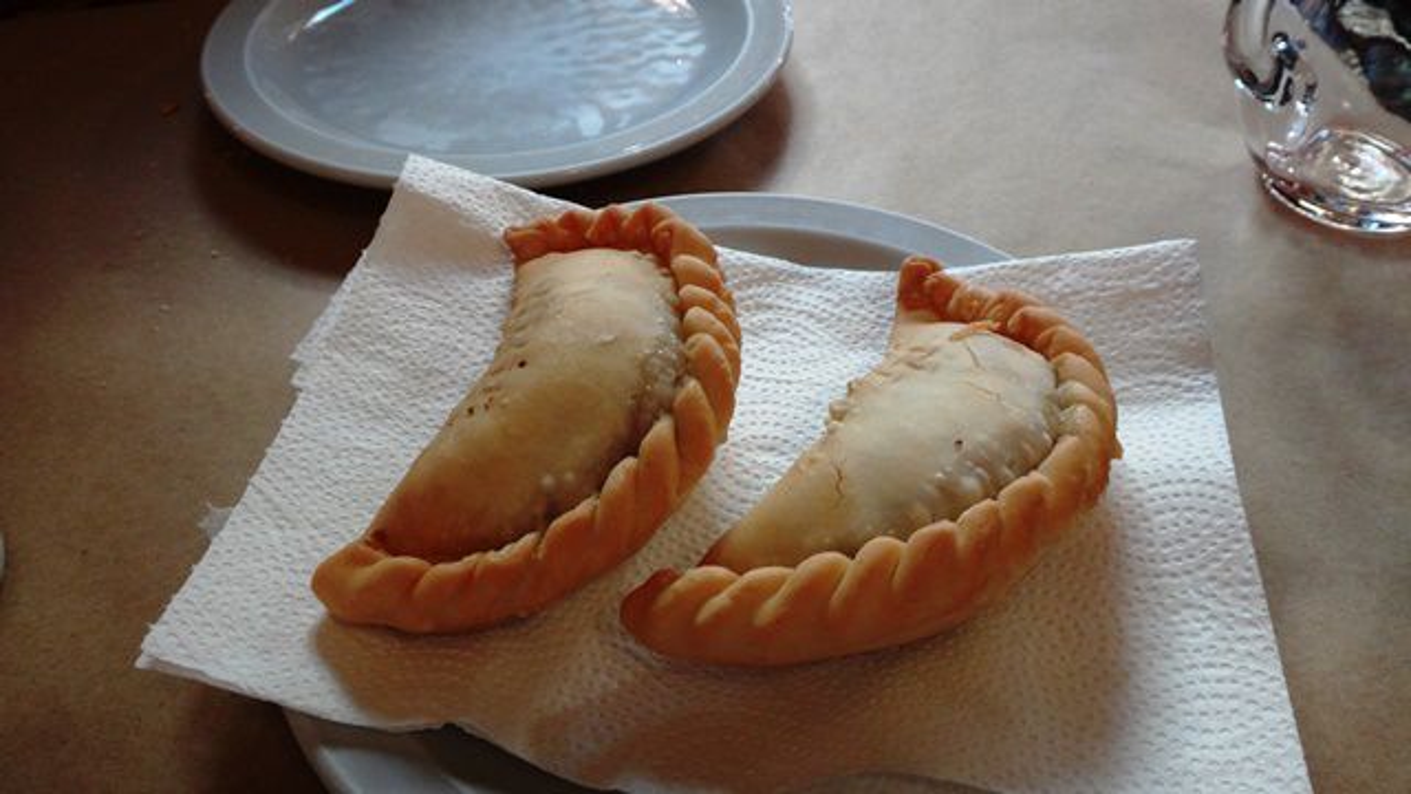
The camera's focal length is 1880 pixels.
Determine the distance from the point at column 195, row 245 to the baked empanada near column 905, row 488.
28.7 centimeters.

Determine the distance from the point at column 759, row 453 to the point at column 3, row 232.
29.3 centimeters.

From the camera's point of view, which is nearer: the baked empanada near column 905, row 488 or the point at column 3, row 232?
The baked empanada near column 905, row 488.

the point at column 885, row 578 further from lens than the point at column 195, row 245
(Y/N)
N.

How far into the scene is the point at column 759, row 453, counting from the camera?
50.9 centimeters.

